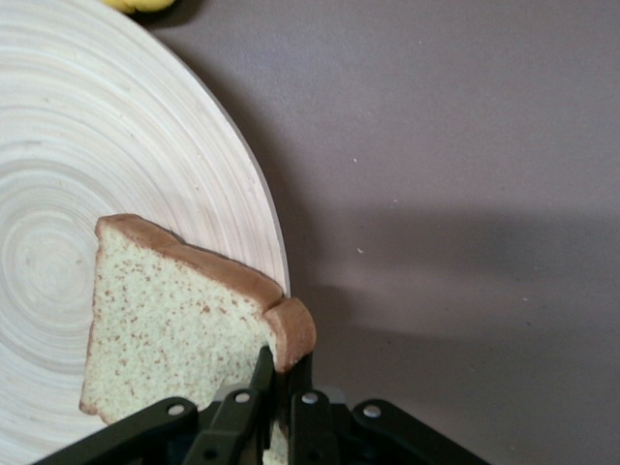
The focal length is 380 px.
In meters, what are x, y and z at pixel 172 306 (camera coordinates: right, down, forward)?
(-0.061, 0.032, 0.163)

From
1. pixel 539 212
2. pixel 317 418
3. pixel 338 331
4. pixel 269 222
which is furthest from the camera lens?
pixel 338 331

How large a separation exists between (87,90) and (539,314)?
9.66 inches

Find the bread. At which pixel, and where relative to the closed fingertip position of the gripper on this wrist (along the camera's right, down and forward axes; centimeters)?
(174, 330), offset (-5.0, -1.7, 0.1)

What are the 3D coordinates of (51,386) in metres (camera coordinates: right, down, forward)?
(-0.159, 0.093, 0.226)

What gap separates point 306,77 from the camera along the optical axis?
7.44 inches

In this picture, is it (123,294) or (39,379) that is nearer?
(123,294)

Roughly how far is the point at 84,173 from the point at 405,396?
211 millimetres

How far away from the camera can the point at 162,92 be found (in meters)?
0.16

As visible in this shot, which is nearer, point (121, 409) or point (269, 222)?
point (269, 222)

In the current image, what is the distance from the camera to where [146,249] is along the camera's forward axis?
16.4cm

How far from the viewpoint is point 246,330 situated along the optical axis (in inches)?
5.85

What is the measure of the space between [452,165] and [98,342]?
0.646ft

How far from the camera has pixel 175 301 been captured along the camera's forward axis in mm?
162

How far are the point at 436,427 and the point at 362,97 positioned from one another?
0.610 feet

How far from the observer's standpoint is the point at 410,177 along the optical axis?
189 millimetres

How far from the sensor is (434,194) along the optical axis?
189 mm

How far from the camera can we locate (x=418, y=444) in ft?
0.31
